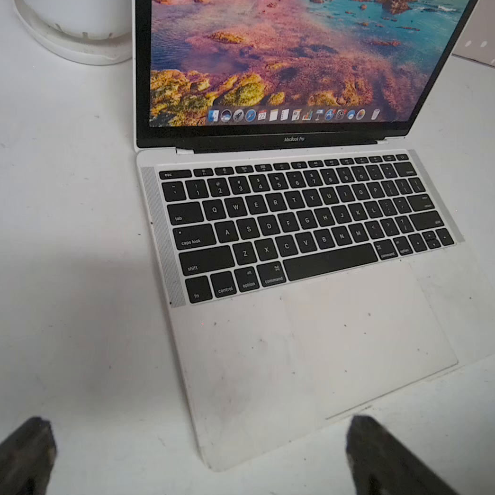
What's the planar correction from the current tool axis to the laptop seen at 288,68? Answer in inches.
It's 2.6 inches to the right and 3.7 inches up in the gripper's frame.
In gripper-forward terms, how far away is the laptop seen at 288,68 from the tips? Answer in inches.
Around 8.5 inches forward.
